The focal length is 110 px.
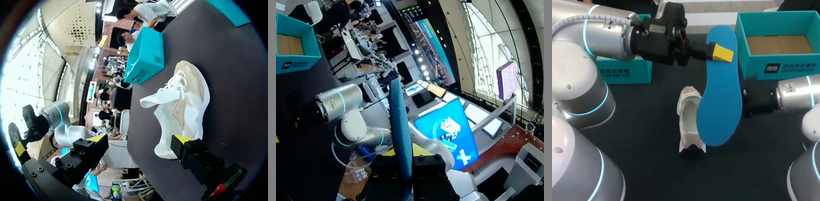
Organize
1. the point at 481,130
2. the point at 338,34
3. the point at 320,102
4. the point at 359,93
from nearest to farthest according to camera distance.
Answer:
the point at 320,102 < the point at 359,93 < the point at 338,34 < the point at 481,130

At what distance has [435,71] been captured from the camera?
19.806 feet

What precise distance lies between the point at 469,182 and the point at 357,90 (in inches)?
24.38

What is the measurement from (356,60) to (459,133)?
230.2 cm

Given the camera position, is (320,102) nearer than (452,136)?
Yes

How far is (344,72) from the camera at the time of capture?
2.226 metres

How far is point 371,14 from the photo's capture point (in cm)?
530.8

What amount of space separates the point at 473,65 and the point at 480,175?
17.788 feet

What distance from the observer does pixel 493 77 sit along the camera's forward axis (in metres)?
4.426

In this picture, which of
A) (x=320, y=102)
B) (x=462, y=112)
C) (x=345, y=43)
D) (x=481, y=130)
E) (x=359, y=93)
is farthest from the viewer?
(x=481, y=130)

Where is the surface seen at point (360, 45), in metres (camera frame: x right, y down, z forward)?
(-1.321, -1.470, 2.505)

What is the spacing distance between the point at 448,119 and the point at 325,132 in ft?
4.197

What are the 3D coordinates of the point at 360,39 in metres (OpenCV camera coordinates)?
(-1.417, -1.761, 2.655)

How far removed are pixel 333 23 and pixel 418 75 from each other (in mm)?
5673

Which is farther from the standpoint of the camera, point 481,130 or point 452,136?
point 481,130

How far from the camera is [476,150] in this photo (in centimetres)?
130.1

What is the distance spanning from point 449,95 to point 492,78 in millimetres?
2451

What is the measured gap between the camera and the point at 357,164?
1504mm

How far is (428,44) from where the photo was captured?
5.660 metres

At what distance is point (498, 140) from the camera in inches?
71.49

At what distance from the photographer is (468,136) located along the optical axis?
4.323ft

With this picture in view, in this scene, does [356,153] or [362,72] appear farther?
[362,72]

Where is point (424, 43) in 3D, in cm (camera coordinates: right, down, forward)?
(82.7, -318.7, 566.9)
